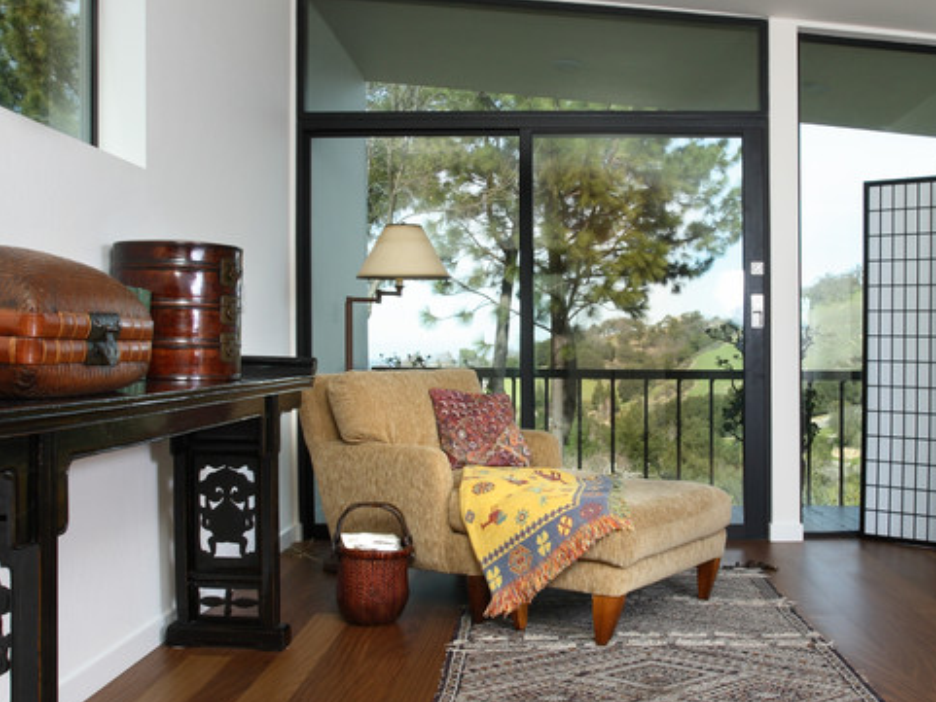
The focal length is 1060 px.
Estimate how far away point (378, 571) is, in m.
3.430
